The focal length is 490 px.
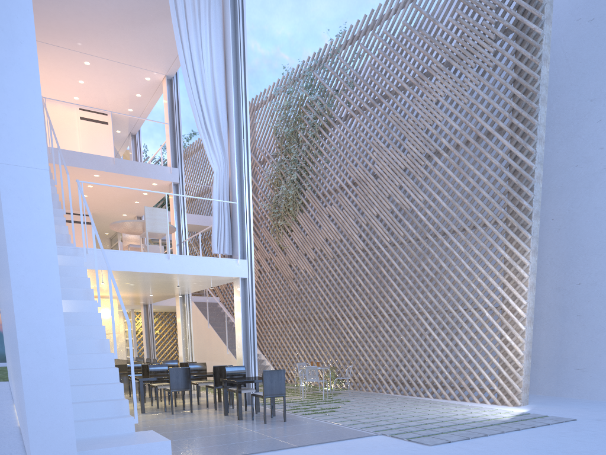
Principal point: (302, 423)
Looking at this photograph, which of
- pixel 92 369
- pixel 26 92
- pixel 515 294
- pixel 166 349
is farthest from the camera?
pixel 166 349

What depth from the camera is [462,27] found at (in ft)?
14.6

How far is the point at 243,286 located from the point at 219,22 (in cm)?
225

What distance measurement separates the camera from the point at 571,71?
4716mm

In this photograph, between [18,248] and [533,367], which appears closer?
[18,248]

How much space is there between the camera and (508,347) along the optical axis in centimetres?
456

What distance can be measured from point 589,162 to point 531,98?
100cm

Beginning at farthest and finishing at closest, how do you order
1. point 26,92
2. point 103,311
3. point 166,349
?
point 166,349 → point 103,311 → point 26,92

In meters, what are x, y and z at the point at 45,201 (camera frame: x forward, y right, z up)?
(2.11, -1.11, 0.96)

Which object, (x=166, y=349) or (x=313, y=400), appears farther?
(x=166, y=349)

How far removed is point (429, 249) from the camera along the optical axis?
5.01m

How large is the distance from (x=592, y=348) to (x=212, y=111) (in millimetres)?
4255

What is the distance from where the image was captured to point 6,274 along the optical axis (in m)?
2.60

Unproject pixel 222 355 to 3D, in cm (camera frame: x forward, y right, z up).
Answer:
(759, -126, 105)

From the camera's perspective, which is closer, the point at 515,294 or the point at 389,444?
the point at 389,444

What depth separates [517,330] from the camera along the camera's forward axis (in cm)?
447

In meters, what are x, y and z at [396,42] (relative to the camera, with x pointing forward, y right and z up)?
(5.03, 0.96, 3.93)

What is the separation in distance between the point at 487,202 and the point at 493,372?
1564 mm

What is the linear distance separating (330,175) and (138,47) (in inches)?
96.7

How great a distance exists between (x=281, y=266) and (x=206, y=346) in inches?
73.4

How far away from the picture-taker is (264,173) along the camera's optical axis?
7193mm

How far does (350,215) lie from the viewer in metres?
5.82

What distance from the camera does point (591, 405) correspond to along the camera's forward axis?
4.50m
